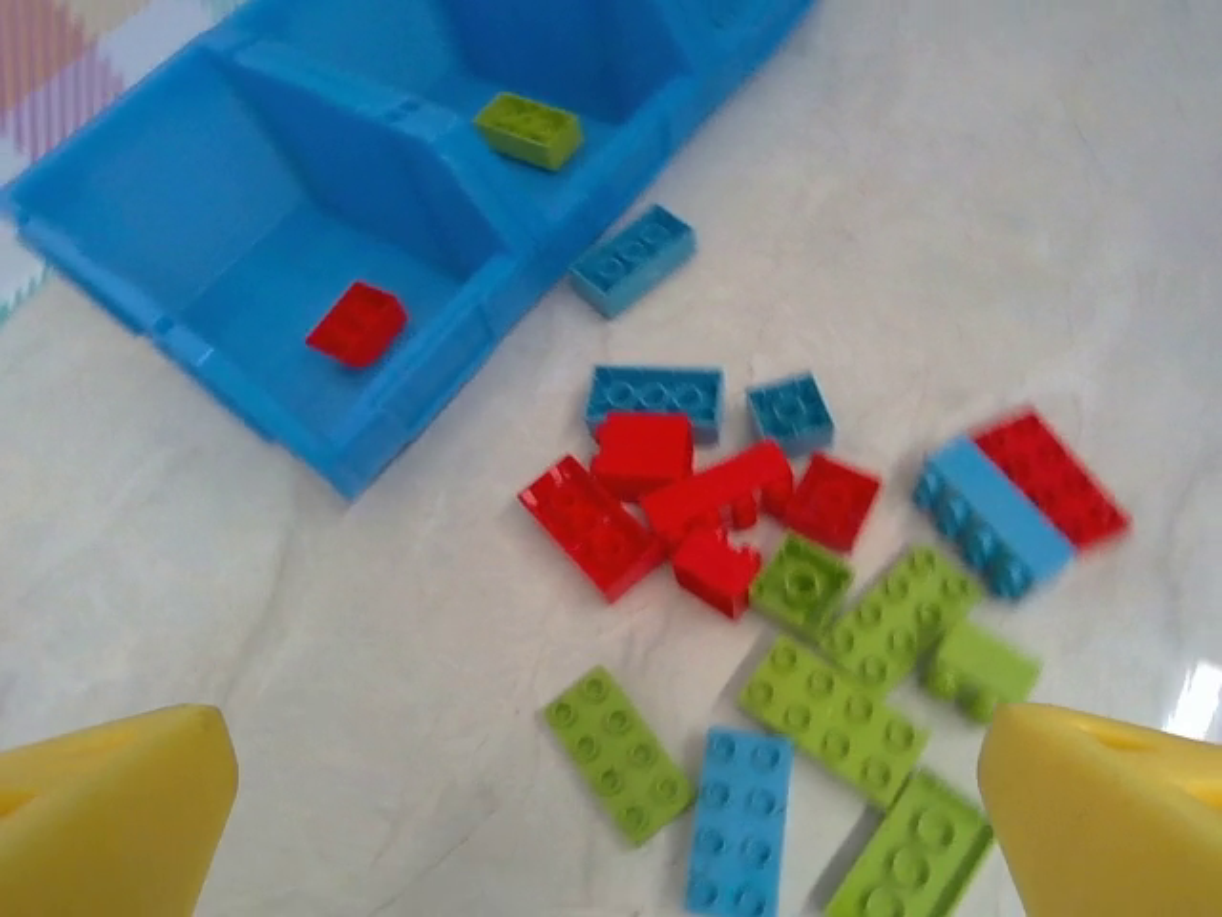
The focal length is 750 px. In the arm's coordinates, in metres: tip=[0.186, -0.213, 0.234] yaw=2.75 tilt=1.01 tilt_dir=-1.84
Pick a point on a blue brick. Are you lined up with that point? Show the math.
Blue brick: at (745, 778)
Where the gripper would land, going straight down: (713, 850)
Gap right in the image ≈ 0.014 m
Gap up in the image ≈ 0.024 m
Image right, in the arm's axes = (cos(yaw), sin(yaw)) = (cos(2.75), sin(2.75)) = (-0.924, 0.382)
Image up, in the arm's axes = (-sin(yaw), cos(yaw)) = (-0.382, -0.924)
Move = gap right · image right + gap up · image up = 0.014 · (-0.924, 0.382) + 0.024 · (-0.382, -0.924) = (-0.022, -0.017) m
Target = tip + move = (0.186, -0.213) + (-0.022, -0.017) = (0.164, -0.230) m
Distance to move = √((-0.022)² + (-0.017)²) = 0.028 m
Lined up (within 0.02 m)? 0.028 ≥ 0.02, so no
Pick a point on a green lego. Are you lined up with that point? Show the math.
Green lego: at (913, 870)
Where the gripper would land, going straight down: (713, 850)
Gap right in the image ≈ 0.068 m
Gap up in the image ≈ -0.007 m
Image right, in the arm's axes = (cos(yaw), sin(yaw)) = (cos(2.75), sin(2.75)) = (-0.924, 0.382)
Image up, in the arm's axes = (-sin(yaw), cos(yaw)) = (-0.382, -0.924)
Move = gap right · image right + gap up · image up = 0.068 · (-0.924, 0.382) + (-0.007) · (-0.382, -0.924) = (-0.060, 0.032) m
Target = tip + move = (0.186, -0.213) + (-0.060, 0.032) = (0.126, -0.181) m
Distance to move = √((-0.060)² + 0.032²) = 0.068 m
Lined up (within 0.02 m)? 0.068 ≥ 0.02, so no
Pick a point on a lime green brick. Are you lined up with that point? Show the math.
Lime green brick: at (531, 132)
Where the gripper would land, going straight down: (713, 850)
Gap right in the image ≈ -0.080 m
Gap up in the image ≈ 0.400 m
Image right, in the arm's axes = (cos(yaw), sin(yaw)) = (cos(2.75), sin(2.75)) = (-0.924, 0.382)
Image up, in the arm's axes = (-sin(yaw), cos(yaw)) = (-0.382, -0.924)
Move = gap right · image right + gap up · image up = -0.080 · (-0.924, 0.382) + 0.400 · (-0.382, -0.924) = (-0.079, -0.400) m
Target = tip + move = (0.186, -0.213) + (-0.079, -0.400) = (0.107, -0.613) m
Distance to move = √((-0.079)² + (-0.400)²) = 0.408 m
Lined up (within 0.02 m)? 0.408 ≥ 0.02, so no
